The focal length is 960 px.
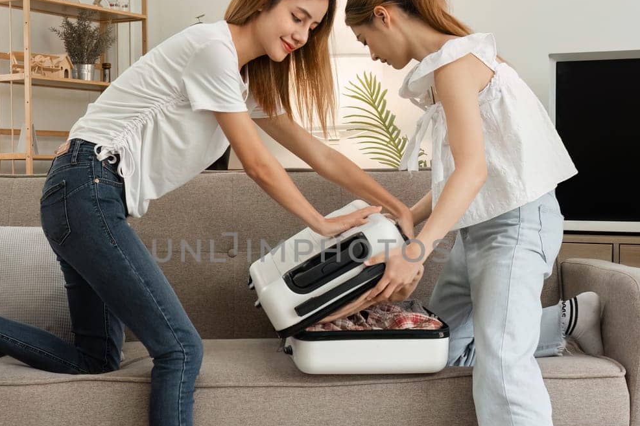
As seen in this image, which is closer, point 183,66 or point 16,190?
point 183,66

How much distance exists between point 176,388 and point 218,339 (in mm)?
549

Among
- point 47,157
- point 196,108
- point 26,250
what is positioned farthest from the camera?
point 47,157

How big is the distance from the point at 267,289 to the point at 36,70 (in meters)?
2.53

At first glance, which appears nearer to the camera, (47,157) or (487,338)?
(487,338)

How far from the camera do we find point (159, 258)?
258 centimetres

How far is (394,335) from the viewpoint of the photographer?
2002mm

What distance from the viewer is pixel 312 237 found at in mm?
2138

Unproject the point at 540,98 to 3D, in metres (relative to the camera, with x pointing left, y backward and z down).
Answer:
(-0.89, -3.90, -0.46)

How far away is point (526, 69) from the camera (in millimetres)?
3908

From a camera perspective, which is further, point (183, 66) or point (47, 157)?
point (47, 157)

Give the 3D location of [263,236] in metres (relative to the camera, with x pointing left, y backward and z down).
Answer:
(0.15, -2.57, 0.06)

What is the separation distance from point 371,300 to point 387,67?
7.96 feet

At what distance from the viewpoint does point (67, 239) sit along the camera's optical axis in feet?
6.50

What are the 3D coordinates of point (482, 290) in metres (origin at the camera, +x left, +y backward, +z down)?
(-0.35, -2.05, 0.17)

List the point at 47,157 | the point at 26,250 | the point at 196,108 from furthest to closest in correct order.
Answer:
the point at 47,157 → the point at 26,250 → the point at 196,108

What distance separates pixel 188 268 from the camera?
257cm

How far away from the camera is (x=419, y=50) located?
2.14m

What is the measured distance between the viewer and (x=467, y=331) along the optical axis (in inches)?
89.8

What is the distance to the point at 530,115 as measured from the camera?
2127 mm

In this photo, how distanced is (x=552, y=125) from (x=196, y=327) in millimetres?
1066

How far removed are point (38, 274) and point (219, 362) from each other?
59 cm

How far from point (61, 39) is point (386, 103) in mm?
1535
